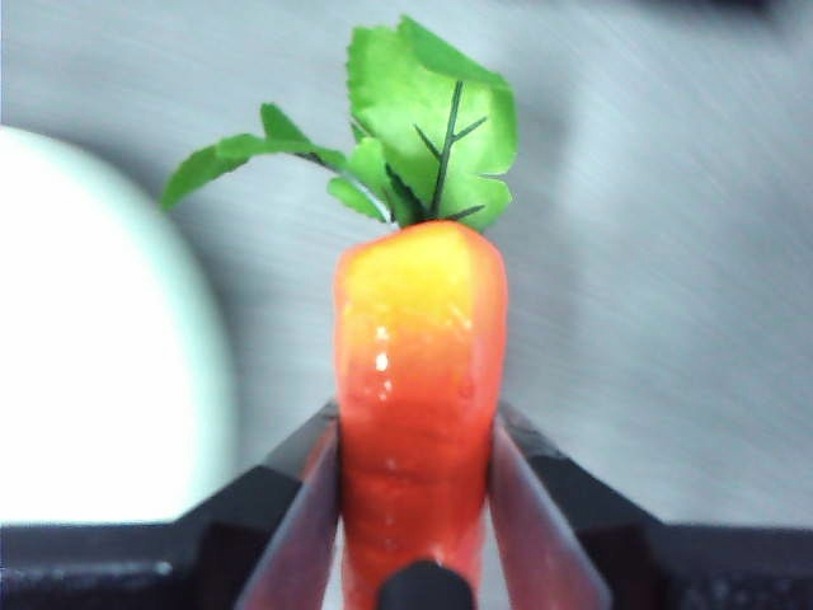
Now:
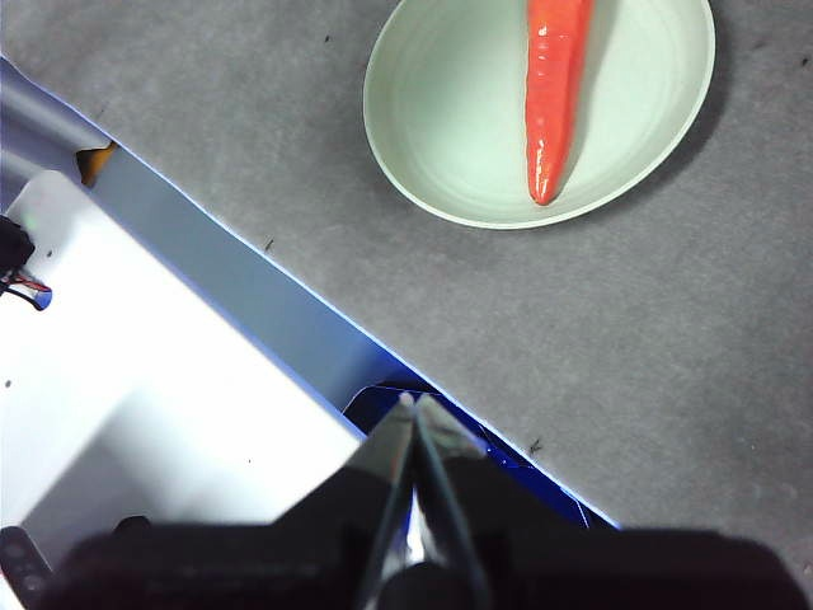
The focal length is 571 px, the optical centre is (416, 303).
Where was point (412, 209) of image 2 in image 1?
out of view
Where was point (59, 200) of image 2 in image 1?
out of view
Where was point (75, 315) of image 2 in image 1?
out of view
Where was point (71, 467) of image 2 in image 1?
out of view
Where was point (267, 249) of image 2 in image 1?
out of view
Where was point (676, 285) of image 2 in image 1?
out of view
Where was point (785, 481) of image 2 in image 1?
out of view
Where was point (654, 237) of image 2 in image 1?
out of view
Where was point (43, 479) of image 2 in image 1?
out of view
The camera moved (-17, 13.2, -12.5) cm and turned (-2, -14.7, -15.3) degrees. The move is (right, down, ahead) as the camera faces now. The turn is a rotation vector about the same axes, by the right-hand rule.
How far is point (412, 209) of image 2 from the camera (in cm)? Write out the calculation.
Same point in image 1: out of view, so can't triangulate
Depth ≈ 36.0 cm
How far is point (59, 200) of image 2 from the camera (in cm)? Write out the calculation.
Same point in image 1: out of view, so can't triangulate
Depth ≈ 48.2 cm
